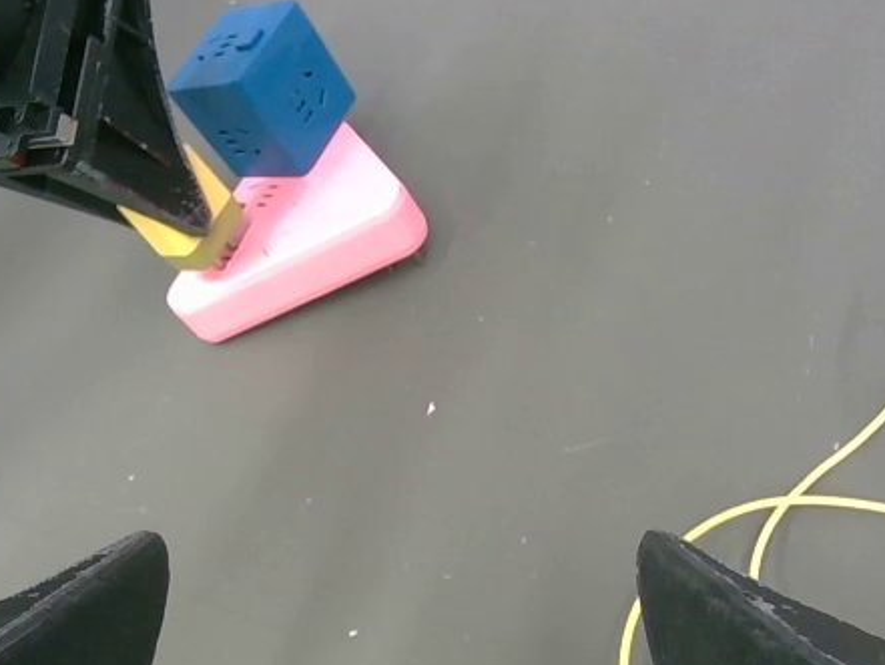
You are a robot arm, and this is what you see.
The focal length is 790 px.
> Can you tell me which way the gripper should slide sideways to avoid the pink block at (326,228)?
right
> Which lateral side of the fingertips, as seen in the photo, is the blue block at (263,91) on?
left
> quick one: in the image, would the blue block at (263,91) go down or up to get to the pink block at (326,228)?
down
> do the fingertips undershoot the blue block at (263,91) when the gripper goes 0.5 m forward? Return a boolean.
false
